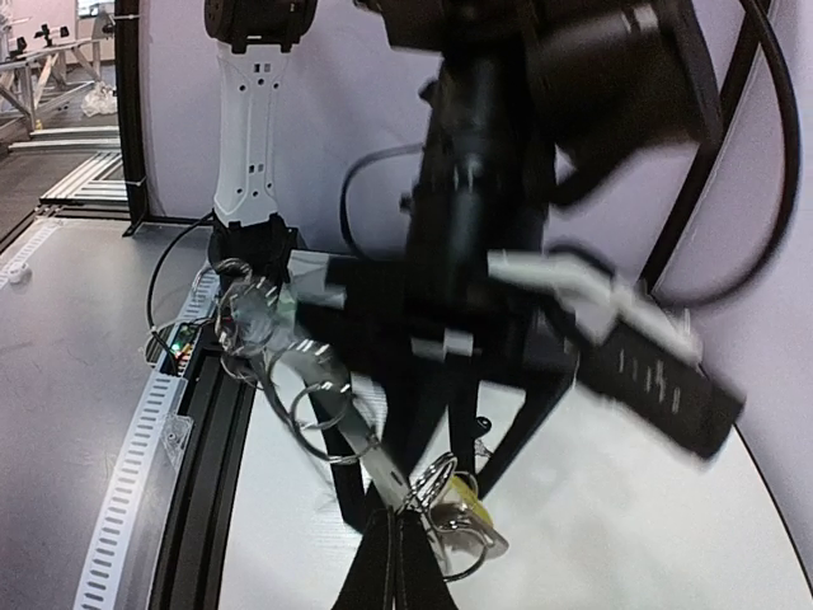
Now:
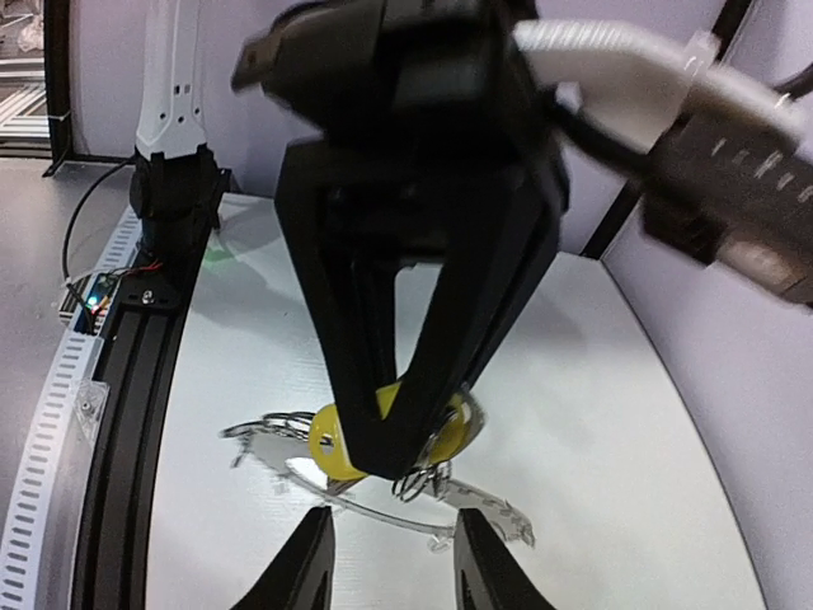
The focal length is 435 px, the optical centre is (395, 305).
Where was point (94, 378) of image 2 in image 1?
[179, 412]
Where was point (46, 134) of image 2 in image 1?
[123, 197]
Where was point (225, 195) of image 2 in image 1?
[293, 251]
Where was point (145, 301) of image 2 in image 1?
[225, 347]
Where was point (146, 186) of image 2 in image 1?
[224, 248]
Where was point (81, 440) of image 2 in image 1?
[167, 465]
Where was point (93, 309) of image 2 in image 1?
[176, 354]
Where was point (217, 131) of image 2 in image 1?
[286, 195]
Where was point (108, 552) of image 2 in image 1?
[187, 560]
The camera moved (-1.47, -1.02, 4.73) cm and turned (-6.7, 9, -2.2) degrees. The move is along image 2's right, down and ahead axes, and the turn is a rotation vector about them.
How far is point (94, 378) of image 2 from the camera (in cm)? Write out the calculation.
Same point in image 1: (179, 412)
Lens distortion: too large to triangulate
Estimated depth ≈ 33.5 cm
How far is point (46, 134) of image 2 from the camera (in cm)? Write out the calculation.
Same point in image 1: (123, 197)
Lens distortion: too large to triangulate
Estimated depth ≈ 55.7 cm
